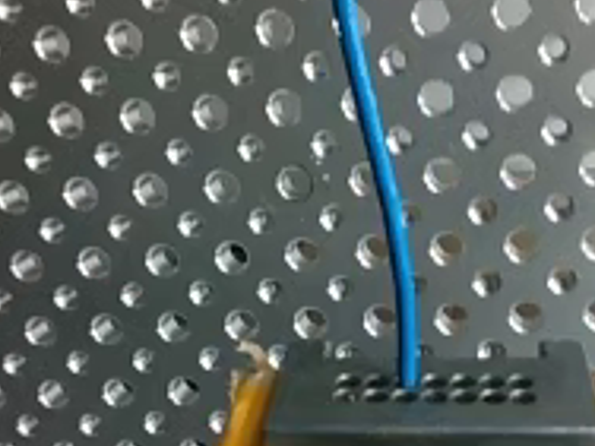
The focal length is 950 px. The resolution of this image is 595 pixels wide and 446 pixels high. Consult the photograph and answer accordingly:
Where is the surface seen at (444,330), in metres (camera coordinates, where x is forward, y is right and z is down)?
(0.258, 0.040, 0.029)

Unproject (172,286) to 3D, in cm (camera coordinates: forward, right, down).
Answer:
(27.3, -3.5, 1.8)

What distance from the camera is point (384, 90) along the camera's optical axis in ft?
0.80

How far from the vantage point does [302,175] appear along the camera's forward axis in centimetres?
25.8

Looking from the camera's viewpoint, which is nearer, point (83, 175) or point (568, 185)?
point (568, 185)

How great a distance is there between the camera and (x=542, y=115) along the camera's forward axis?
236mm

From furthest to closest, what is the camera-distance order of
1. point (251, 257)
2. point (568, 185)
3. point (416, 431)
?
1. point (251, 257)
2. point (568, 185)
3. point (416, 431)

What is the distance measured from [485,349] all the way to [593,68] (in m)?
0.08

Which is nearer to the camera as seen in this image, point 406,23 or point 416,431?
point 416,431

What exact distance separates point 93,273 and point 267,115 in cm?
7.0

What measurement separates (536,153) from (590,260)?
3.2 cm

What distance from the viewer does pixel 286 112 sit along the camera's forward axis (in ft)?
0.83

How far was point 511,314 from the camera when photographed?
0.25 metres

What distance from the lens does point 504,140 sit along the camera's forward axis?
240 mm

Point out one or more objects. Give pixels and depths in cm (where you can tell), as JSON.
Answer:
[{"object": "blue cable", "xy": [378, 172]}, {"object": "connector", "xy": [435, 428], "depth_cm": 11.1}]

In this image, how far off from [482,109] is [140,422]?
0.14 meters

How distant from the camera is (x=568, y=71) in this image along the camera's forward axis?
9.12 inches

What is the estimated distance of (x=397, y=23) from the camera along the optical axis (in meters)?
0.24
